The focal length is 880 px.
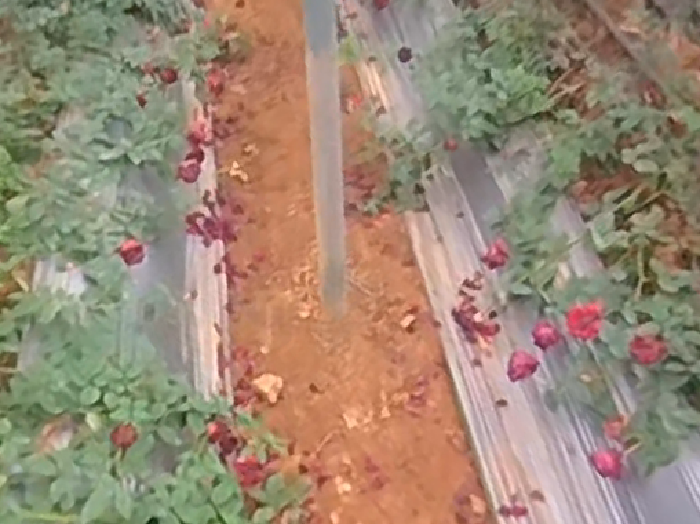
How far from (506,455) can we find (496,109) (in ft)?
2.84

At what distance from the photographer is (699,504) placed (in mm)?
1423

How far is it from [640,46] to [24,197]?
4.767ft

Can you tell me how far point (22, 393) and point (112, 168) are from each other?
0.71 metres

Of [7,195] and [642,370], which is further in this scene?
[7,195]

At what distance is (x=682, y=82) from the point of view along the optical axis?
2094 mm

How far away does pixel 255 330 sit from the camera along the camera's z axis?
1964 millimetres

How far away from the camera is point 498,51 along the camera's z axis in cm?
226.6

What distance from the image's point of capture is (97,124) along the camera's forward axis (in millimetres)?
2134

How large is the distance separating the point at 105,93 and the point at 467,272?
40.42 inches

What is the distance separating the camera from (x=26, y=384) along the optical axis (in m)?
1.43

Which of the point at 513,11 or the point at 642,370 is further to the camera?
the point at 513,11

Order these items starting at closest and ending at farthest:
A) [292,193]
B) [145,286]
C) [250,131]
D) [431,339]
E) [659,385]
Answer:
[659,385]
[145,286]
[431,339]
[292,193]
[250,131]

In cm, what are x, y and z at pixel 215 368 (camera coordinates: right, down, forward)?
(-28.7, 22.8, 184.7)

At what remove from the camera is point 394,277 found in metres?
2.15

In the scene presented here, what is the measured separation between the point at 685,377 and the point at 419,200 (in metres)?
0.95

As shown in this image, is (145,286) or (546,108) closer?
(145,286)

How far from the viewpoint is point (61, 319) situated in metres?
1.58

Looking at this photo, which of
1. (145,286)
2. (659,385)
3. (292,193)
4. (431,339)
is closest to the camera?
(659,385)

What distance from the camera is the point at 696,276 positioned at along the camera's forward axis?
157.7 centimetres

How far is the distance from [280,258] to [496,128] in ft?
1.98

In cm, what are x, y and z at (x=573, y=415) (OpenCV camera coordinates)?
(41.6, 28.8, 167.1)

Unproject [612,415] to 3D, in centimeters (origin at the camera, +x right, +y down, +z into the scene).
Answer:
(46.8, 27.6, 161.0)
